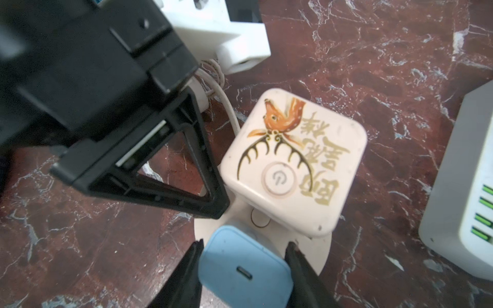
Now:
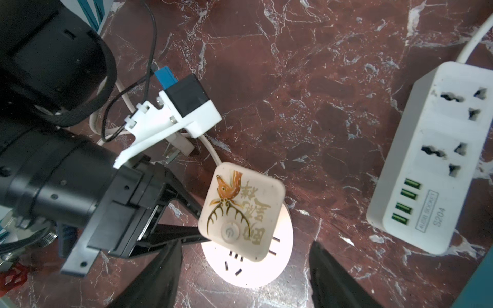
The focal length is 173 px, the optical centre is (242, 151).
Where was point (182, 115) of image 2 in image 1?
[231, 19]
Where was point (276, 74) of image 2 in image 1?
[316, 59]
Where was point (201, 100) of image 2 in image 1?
[254, 18]
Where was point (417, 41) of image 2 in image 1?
[463, 59]
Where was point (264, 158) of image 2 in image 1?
hidden
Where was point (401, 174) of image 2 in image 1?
[478, 177]
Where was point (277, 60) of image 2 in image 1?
[318, 46]
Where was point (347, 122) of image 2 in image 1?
[394, 120]
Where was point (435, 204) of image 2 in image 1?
out of view
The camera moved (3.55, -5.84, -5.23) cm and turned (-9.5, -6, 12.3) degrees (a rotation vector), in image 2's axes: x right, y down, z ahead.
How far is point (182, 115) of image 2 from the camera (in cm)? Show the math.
Same point in image 1: (231, 19)
Lens distortion: small, but non-square pixels can throw off triangulation
Depth ≈ 14.3 cm
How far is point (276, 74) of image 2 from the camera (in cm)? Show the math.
Same point in image 1: (316, 59)
Lens distortion: small, but non-square pixels can throw off triangulation
Depth ≈ 22.8 cm
